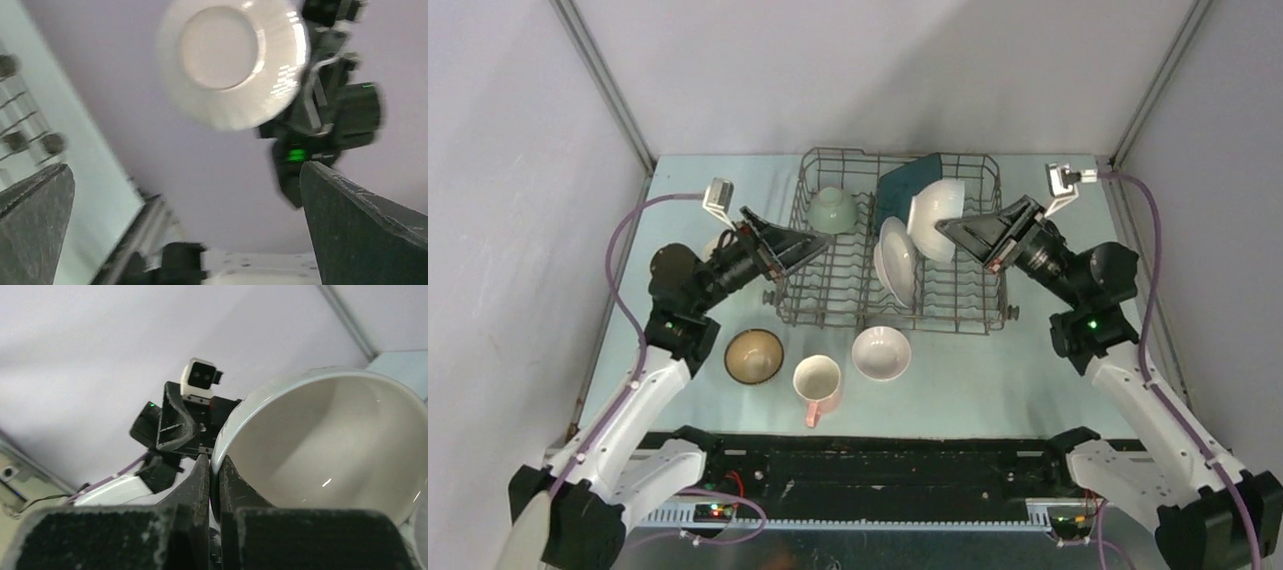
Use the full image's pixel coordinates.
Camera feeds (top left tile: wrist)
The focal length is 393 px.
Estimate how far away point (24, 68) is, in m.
0.70
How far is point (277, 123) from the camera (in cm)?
43.4
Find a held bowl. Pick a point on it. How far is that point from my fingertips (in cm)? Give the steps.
Where the fingertips would meet: at (183, 167), depth: about 14.9 cm
Held bowl: at (229, 51), depth: about 24.7 cm
Ahead = object depth - fingertip depth = 24.7 - 14.9 = 9.8 cm
Right of the fingertips: about 2.7 cm
Down from the fingertips: about -6.1 cm
Straight-line distance = sqrt(ahead^2 + right^2 + down^2) = sqrt(9.8^2 + 2.7^2 + (-6.1)^2) = 11.9 cm
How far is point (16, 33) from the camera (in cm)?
72.5
